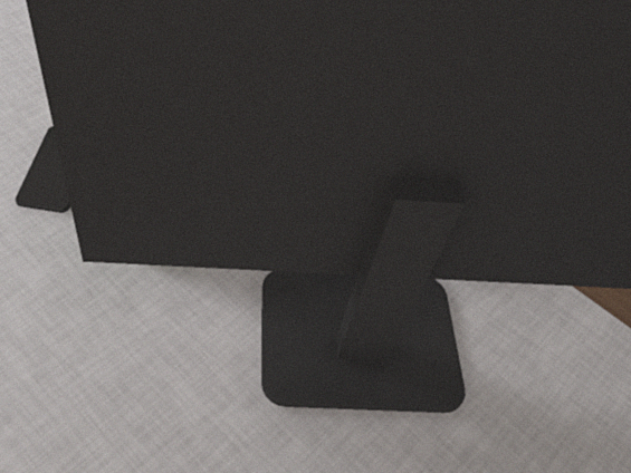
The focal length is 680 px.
**Question:** distance from the monitor near 397,121 to the point at 340,310? Answer in centimetres. Round it. Say it as you would aloud.
**Answer:** Thirty-three centimetres

**Question:** Which is farther out, the point at 590,172 or the point at 289,398?
**Answer:** The point at 289,398

**Question:** Tell me how far into the scene the monitor near 397,121 sits, measured from the camera. Answer in centimetres. Round it. Say it as you would aloud.
**Answer:** Fifty-one centimetres

**Question:** Could you estimate how far the point at 362,357 is from the camera? Answer in centimetres. Round it. Say it as you would aloud.
**Answer:** Seventy-five centimetres

